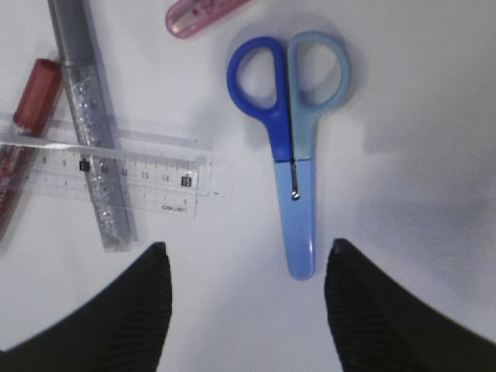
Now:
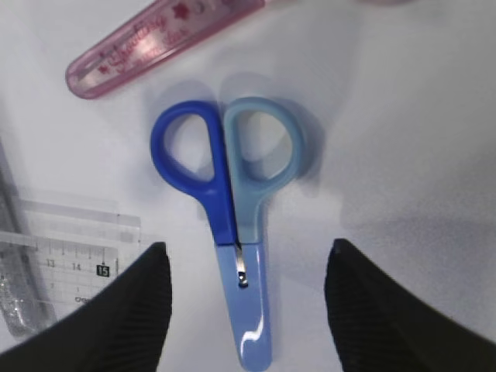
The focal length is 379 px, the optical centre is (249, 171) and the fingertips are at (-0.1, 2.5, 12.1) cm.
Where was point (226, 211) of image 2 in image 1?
[285, 132]
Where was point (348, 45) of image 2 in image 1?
out of view
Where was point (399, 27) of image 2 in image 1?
out of view
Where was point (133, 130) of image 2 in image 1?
[214, 64]
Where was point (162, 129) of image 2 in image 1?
[237, 62]
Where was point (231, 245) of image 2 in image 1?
[287, 161]
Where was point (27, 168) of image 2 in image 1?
[125, 101]
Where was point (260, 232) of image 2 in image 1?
[312, 150]
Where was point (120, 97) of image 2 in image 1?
[205, 36]
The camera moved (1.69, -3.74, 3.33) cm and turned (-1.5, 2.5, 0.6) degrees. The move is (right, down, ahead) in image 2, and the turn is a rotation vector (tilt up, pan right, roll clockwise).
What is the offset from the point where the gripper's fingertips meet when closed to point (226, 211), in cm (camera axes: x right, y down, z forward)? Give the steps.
In image 1: (285, 132)
Lens distortion: small
Corrected for the turn = (285, 132) rotated by (1.5, -2.5, -0.6) degrees = (268, 122)
Parallax in y = 122 - 211 = -89 px
Pixels from centre = 122 - 171 = -49 px
Depth = (focal length × move down - pixels from centre × move ahead) / parallax = (379 × (-3.74) - (-49) × 3.33) / (-89) = (-1417.46 - (-163.17)) / (-89) = -1254.29 / (-89) = 14.1 cm
Right of the camera = (x - centre x) × depth / focal length = (226 - 249) × 14.1 / 379 = -0.9 cm
Down from the camera = (y - centre y) × depth / focal length = (211 - 171) × 14.1 / 379 = 1.5 cm
From the fingertips = (right, down, depth) - fingertips = (-0.9, 1.5, 14.1) - (-0.1, 2.5, 12.1) = (-0.8, -1.0, 2.0) cm
Between the fingers? no
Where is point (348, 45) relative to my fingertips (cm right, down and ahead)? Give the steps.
In image 1: out of view, so can't triangulate
Estimated depth ≈ 11.8 cm
Right of the camera = (x - centre x) × depth / focal length = (348 - 249) × 11.8 / 379 = 3.1 cm
Down from the camera = (y - centre y) × depth / focal length = (45 - 171) × 11.8 / 379 = -3.9 cm
From the fingertips = (right, down, depth) - fingertips = (3.1, -3.9, 11.8) - (-0.1, 2.5, 12.1) = (3.2, -6.4, -0.3) cm
Between the fingers? no
